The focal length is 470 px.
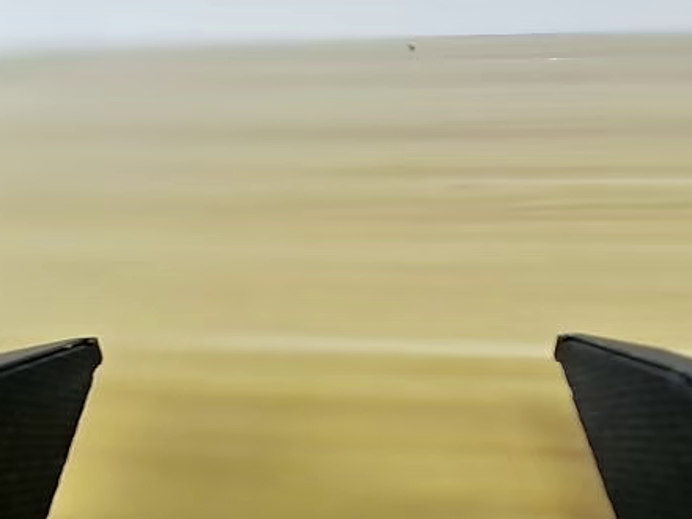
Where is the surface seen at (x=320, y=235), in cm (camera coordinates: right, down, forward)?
(-1.1, -1.0, 20.5)

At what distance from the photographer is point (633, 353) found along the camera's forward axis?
80 mm

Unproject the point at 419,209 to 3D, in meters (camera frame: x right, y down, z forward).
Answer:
(0.033, -0.022, 0.222)

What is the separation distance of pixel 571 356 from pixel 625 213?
14.9 cm

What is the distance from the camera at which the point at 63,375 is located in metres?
0.083

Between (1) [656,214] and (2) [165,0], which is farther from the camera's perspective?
(2) [165,0]

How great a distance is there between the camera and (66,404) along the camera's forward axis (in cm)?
8.3

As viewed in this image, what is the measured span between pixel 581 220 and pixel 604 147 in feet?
0.284

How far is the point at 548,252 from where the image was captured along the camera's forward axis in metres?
0.193

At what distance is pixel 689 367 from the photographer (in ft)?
0.232

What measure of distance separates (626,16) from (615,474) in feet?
1.824

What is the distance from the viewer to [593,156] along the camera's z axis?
0.264 metres

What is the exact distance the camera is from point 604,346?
0.086 m

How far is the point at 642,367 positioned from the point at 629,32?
537 mm

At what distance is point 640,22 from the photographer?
1.665ft

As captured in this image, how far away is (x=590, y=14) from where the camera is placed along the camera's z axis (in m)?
0.508

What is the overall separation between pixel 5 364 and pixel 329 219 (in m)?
0.157

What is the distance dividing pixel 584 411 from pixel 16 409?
0.322ft

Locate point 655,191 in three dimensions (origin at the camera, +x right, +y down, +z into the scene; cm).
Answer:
(14.2, -3.1, 23.3)
